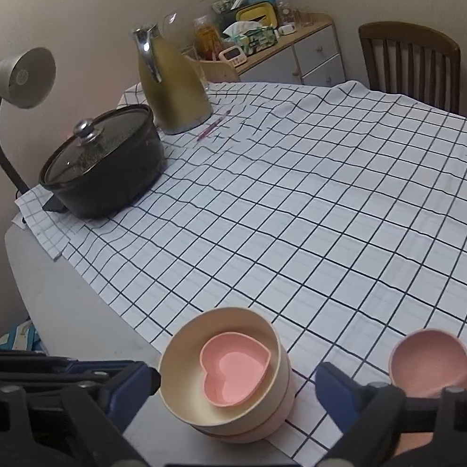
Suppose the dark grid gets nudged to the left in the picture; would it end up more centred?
yes

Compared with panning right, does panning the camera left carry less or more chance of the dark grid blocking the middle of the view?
less

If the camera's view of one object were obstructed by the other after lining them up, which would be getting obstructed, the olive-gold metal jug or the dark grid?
the olive-gold metal jug

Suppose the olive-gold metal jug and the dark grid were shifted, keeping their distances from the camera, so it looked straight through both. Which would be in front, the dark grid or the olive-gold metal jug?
the dark grid

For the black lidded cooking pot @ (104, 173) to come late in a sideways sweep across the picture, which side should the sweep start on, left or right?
right

